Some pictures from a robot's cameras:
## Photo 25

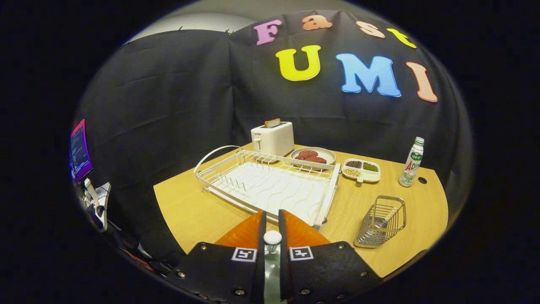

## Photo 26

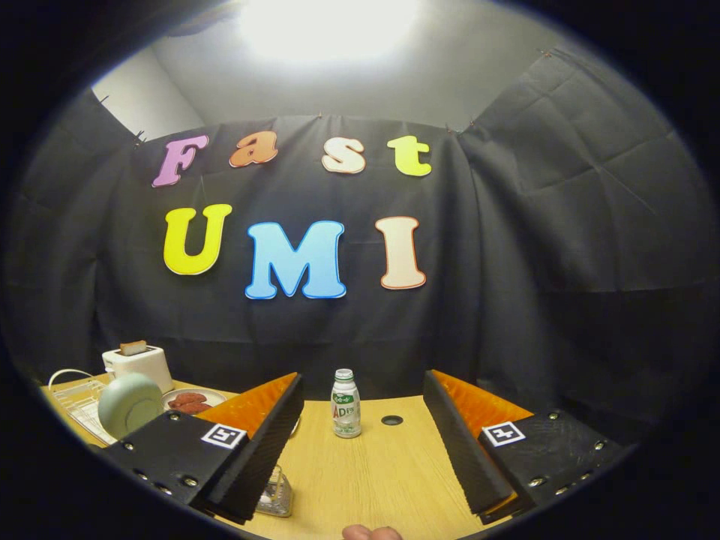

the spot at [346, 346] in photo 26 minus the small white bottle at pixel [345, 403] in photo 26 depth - 0.350 metres
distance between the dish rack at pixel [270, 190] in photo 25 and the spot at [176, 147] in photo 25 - 0.753 metres
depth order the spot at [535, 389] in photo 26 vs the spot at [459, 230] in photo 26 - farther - The spot at [459, 230] in photo 26
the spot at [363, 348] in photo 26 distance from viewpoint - 0.779 metres
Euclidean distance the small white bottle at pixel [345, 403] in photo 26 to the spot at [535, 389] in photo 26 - 0.588 metres
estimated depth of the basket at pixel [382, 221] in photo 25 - 0.209 metres
